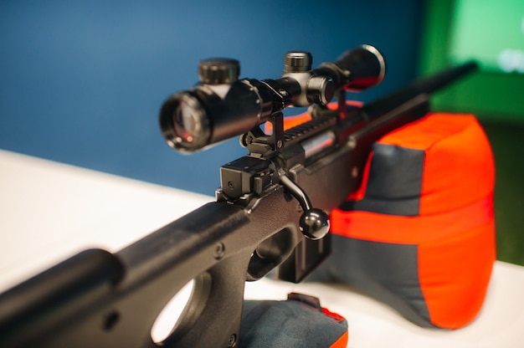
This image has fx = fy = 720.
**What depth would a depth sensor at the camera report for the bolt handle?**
25.2 inches

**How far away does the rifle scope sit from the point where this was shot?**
24.6 inches

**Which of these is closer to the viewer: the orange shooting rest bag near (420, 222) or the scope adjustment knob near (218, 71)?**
the scope adjustment knob

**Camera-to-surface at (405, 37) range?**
44.2 inches

